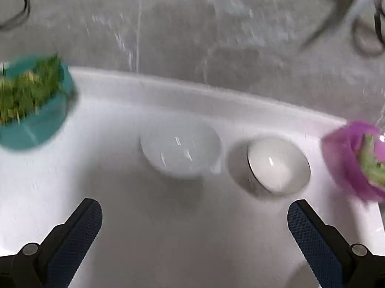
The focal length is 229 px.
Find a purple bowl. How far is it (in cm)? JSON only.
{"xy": [366, 166], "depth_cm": 34.2}
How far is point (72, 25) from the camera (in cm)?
28.9
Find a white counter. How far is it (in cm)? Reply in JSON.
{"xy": [186, 254], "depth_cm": 25.8}
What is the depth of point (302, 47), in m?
0.301
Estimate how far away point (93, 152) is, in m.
0.328
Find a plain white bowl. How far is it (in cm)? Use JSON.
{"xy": [181, 151], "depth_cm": 36.2}
